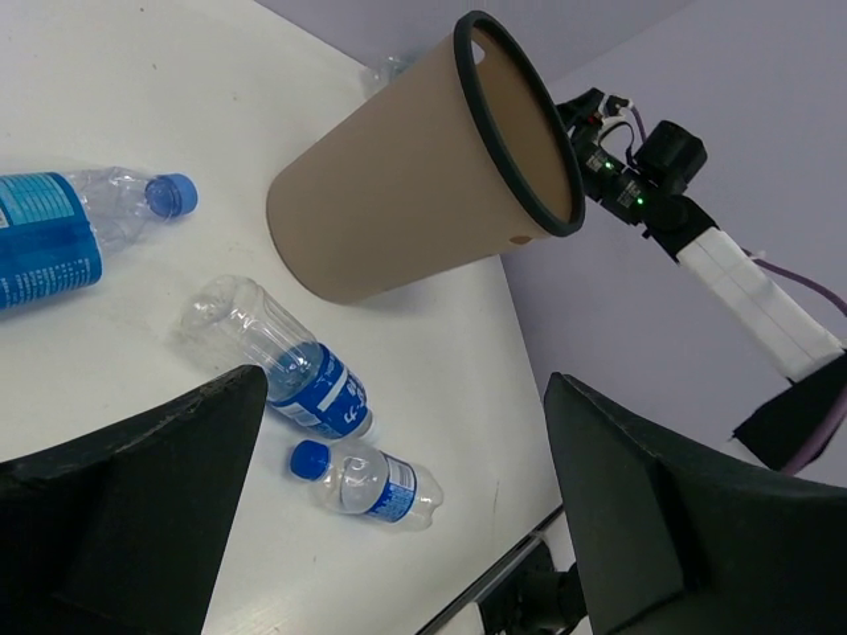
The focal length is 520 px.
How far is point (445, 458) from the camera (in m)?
0.624
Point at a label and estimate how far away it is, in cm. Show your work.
Pixel: (48, 245)
Endpoints: (50, 173), (50, 294)
Size in pixels = 294 − 173 = 121 px
Actual size ≈ 7.0 cm
Distance = focal length × actual size / size in pixels = 520 × 7.0 / 121 = 30.1 cm
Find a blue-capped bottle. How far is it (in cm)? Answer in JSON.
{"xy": [233, 324], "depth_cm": 36.0}
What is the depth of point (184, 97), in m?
0.465
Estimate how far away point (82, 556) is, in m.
0.072
